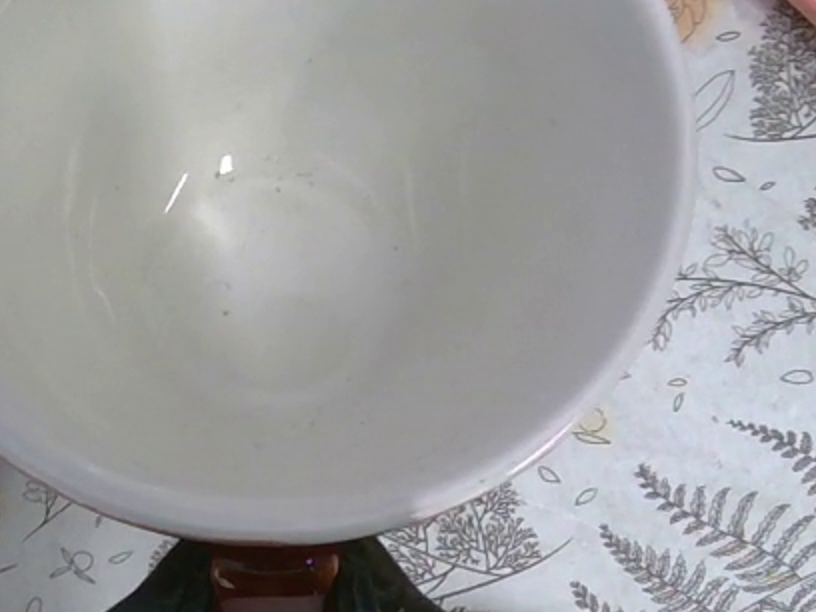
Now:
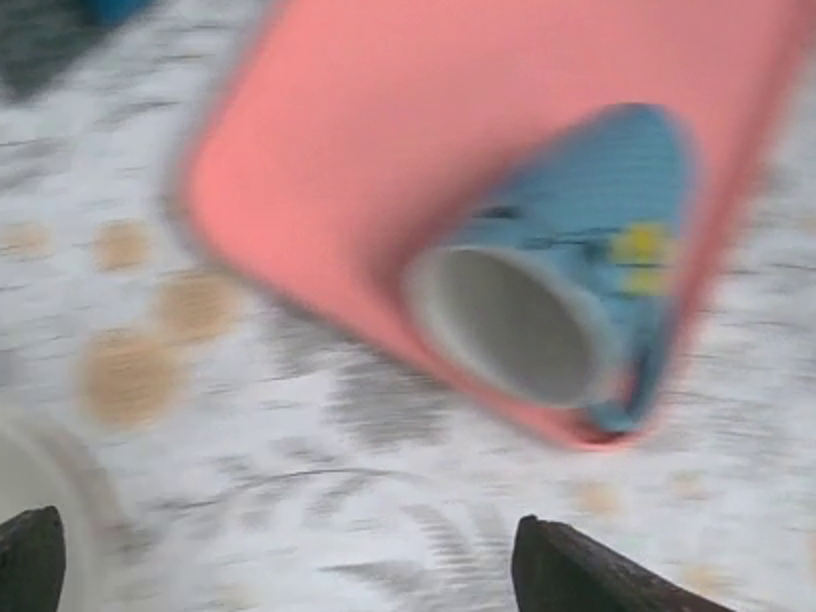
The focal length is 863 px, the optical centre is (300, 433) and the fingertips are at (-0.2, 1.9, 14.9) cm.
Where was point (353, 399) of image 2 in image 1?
out of view
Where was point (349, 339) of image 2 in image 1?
out of view
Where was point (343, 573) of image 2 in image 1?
[750, 433]
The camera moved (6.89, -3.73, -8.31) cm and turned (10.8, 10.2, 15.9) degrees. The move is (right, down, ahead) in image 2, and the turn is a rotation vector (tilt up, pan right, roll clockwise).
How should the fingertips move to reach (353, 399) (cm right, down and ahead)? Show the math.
Match in image 1: out of view, so can't triangulate
Depth by eye ≈ 35.2 cm
Right of the camera = (x - centre x) × depth / focal length = (353 - 300) × 35.2 / 863 = 2.2 cm
Down from the camera = (y - centre y) × depth / focal length = (399 - 433) × 35.2 / 863 = -1.4 cm
From the fingertips = (right, down, depth) - fingertips = (2.2, -1.4, 35.2) - (-0.2, 1.9, 14.9) = (2.4, -3.3, 20.3) cm
Between the fingers? no
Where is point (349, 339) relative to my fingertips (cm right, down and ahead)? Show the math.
Match in image 1: out of view, so can't triangulate
Depth by eye ≈ 35.6 cm
Right of the camera = (x - centre x) × depth / focal length = (349 - 300) × 35.6 / 863 = 2.0 cm
Down from the camera = (y - centre y) × depth / focal length = (339 - 433) × 35.6 / 863 = -3.9 cm
From the fingertips = (right, down, depth) - fingertips = (2.0, -3.9, 35.6) - (-0.2, 1.9, 14.9) = (2.2, -5.8, 20.7) cm
Between the fingers? no
